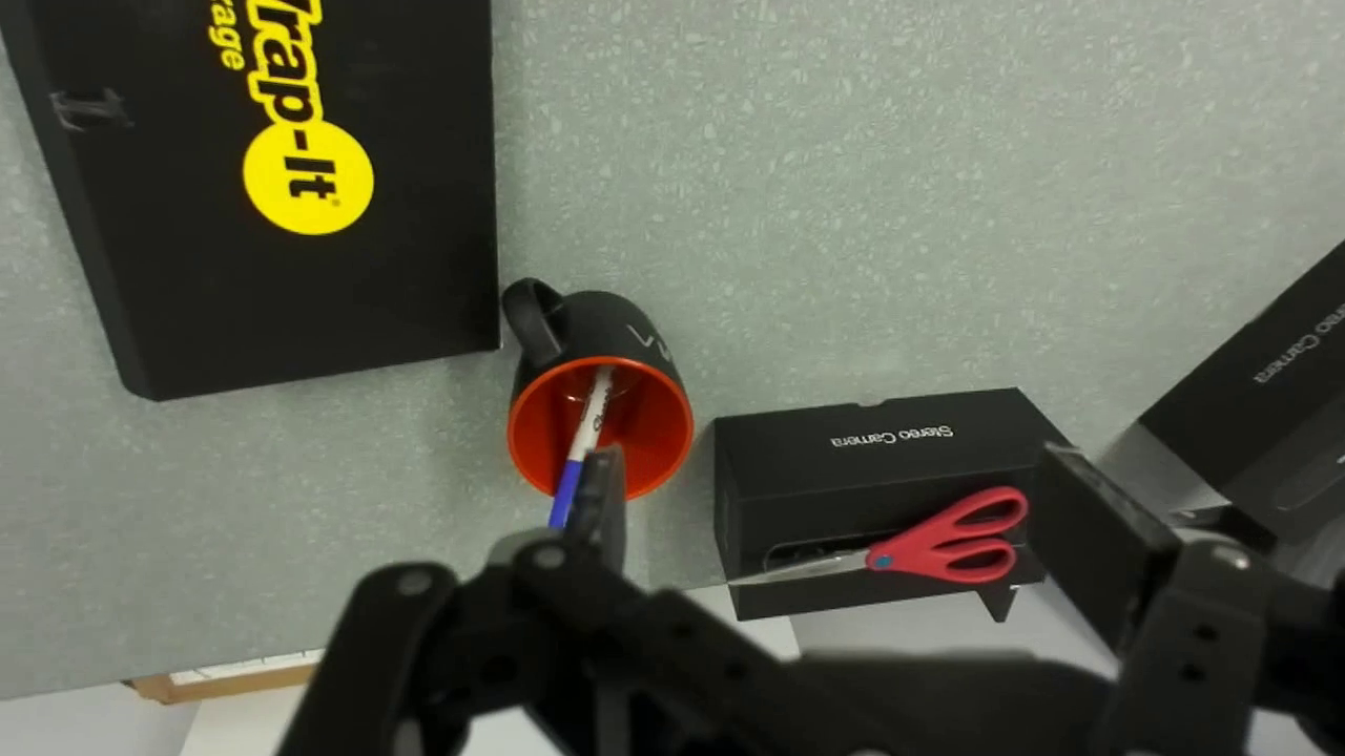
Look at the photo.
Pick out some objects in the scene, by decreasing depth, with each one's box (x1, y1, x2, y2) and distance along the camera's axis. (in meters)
- red scissors: [728, 486, 1029, 586], 0.453 m
- black Wrap-It box: [712, 388, 1065, 622], 0.422 m
- black mug: [502, 278, 695, 499], 0.361 m
- black Wrap-It box: [0, 0, 500, 399], 0.325 m

